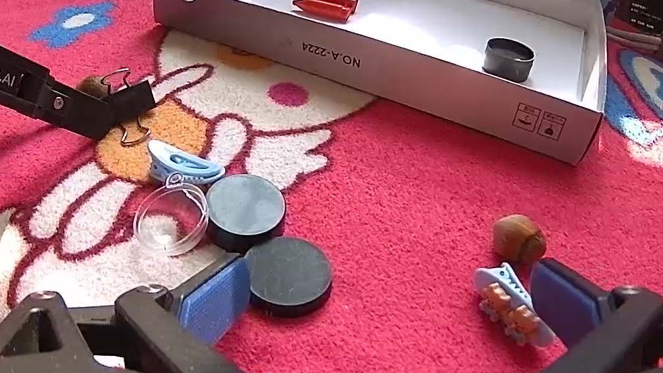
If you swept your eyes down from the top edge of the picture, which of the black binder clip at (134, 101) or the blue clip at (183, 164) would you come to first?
the black binder clip

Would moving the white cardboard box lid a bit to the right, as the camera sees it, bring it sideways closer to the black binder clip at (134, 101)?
no

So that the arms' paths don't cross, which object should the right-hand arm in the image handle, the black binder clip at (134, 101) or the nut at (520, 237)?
the nut

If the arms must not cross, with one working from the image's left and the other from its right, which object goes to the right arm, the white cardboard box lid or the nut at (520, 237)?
the nut

